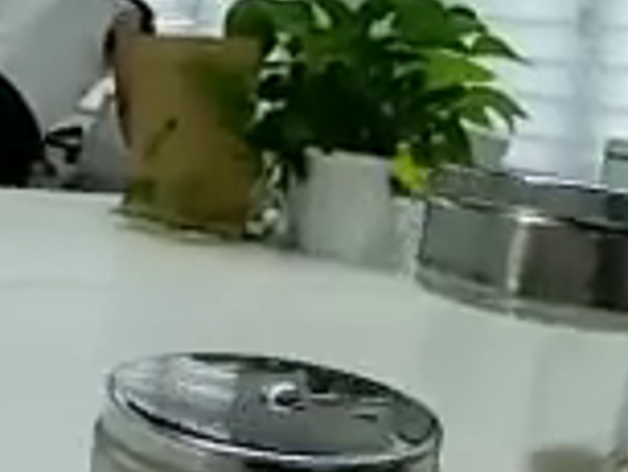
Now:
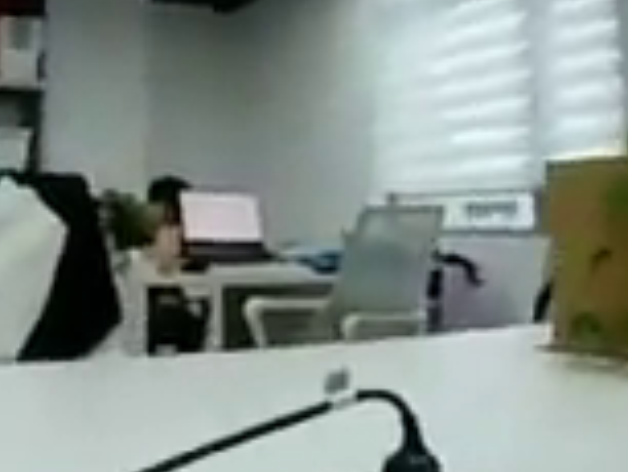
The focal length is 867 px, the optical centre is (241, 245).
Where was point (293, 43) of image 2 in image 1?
out of view
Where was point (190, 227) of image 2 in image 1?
out of view
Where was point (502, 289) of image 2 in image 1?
hidden
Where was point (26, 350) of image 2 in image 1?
out of view
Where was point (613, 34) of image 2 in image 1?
out of view
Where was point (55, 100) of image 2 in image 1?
out of view
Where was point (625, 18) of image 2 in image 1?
out of view
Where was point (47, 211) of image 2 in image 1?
out of view
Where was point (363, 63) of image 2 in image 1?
out of view
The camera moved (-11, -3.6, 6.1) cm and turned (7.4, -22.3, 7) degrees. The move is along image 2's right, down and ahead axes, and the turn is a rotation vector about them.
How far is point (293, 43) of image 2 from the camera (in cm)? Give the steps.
Match in image 1: out of view, so can't triangulate
Estimated depth ≈ 511.7 cm
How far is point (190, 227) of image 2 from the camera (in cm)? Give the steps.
Match in image 1: out of view, so can't triangulate
Estimated depth ≈ 335.8 cm
